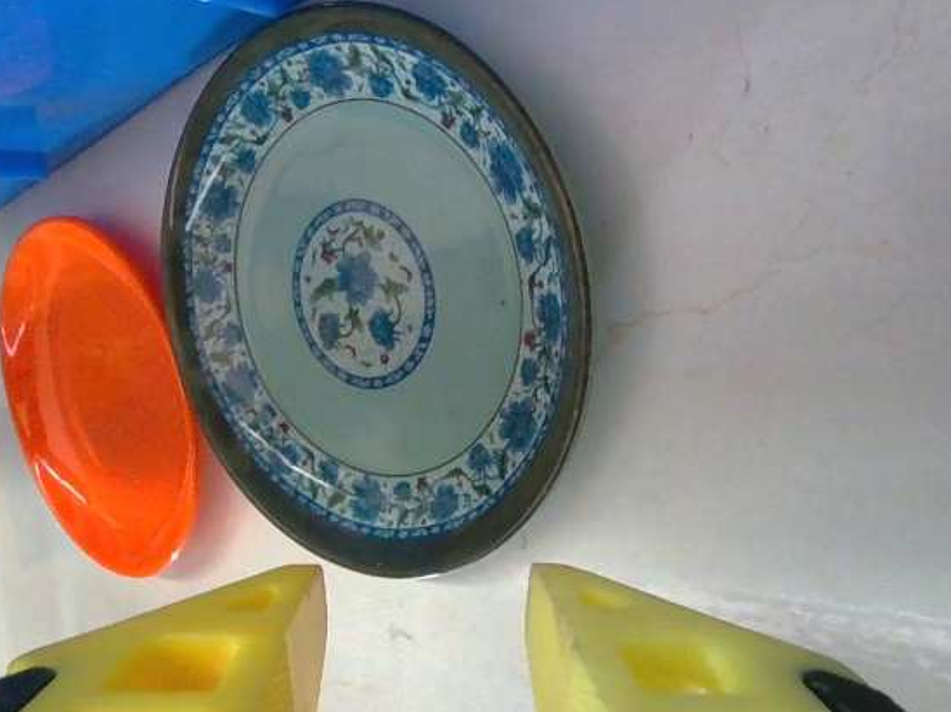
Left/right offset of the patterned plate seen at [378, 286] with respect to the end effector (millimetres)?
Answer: Left by 13 millimetres
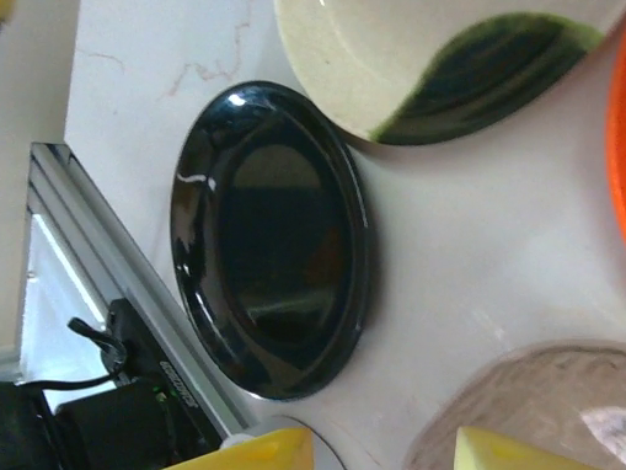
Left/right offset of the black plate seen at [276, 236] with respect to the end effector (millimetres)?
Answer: Left by 52 millimetres
